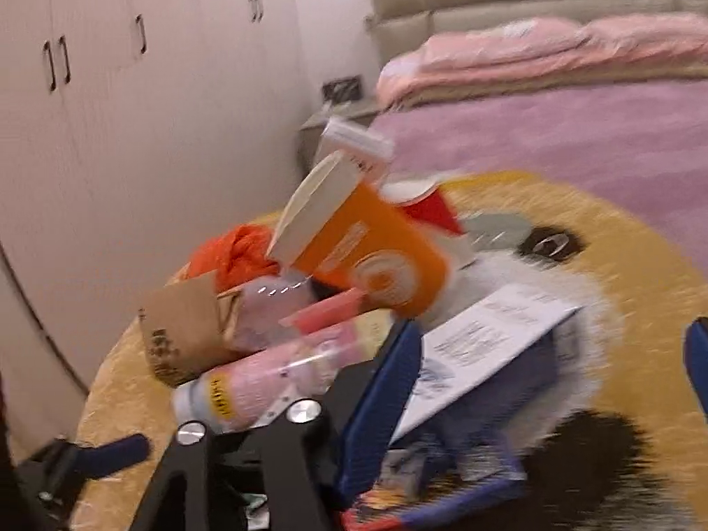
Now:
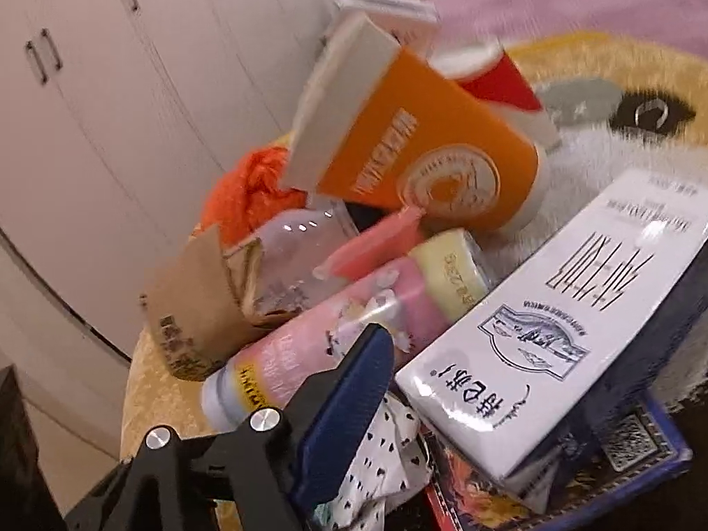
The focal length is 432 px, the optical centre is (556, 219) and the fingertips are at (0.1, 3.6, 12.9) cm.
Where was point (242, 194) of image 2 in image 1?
[228, 257]
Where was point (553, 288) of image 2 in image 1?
[438, 351]
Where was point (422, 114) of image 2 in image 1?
[371, 226]
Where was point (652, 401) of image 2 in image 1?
[501, 441]
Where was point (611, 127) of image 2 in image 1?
[519, 253]
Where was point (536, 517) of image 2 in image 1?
[410, 505]
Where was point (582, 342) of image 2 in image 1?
[448, 382]
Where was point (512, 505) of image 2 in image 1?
[396, 495]
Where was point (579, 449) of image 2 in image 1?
[441, 456]
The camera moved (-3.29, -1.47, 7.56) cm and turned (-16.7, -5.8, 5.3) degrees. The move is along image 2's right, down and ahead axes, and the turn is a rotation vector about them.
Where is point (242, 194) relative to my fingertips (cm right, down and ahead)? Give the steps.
Match in image 1: (228, 257)
Lens distortion: too large to triangulate
Estimated depth: about 23.7 cm
Right of the camera: about -21.4 cm
Down from the camera: about -1.7 cm
Offset = (right, down, depth) - fingertips = (-21.4, -1.7, 23.7) - (0.1, 3.6, 12.9) = (-21.5, -5.3, 10.8) cm
Would the fingertips close on that exact spot? no
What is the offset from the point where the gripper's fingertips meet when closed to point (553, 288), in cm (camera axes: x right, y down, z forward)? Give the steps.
Match in image 1: (438, 351)
Lens distortion: too large to triangulate
Estimated depth: about 14.4 cm
Right of the camera = (x - centre x) * depth / focal length = (553 - 556) * 14.4 / 432 = -0.1 cm
Down from the camera = (y - centre y) * depth / focal length = (288 - 219) * 14.4 / 432 = 2.3 cm
Offset = (right, down, depth) - fingertips = (-0.1, 2.3, 14.4) - (0.1, 3.6, 12.9) = (-0.2, -1.3, 1.5) cm
Would the fingertips close on that exact spot? no
